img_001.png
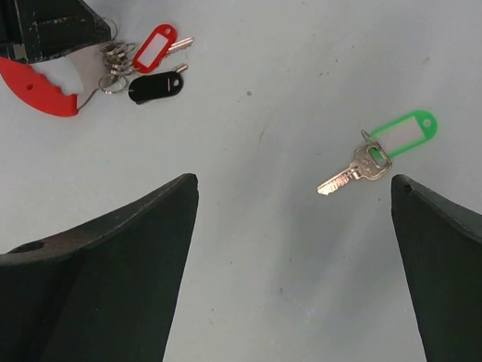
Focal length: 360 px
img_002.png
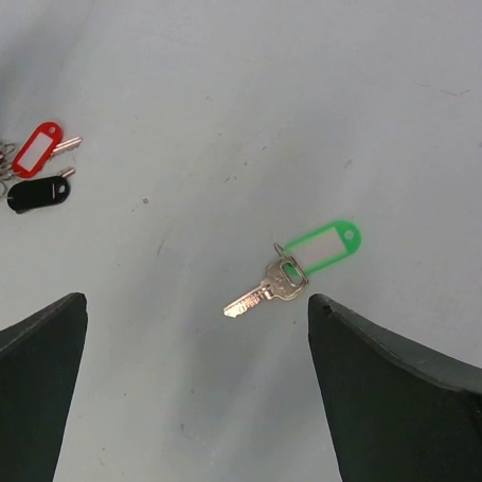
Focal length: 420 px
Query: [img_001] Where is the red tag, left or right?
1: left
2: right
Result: 1
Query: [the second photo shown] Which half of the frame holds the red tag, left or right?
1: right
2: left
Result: 2
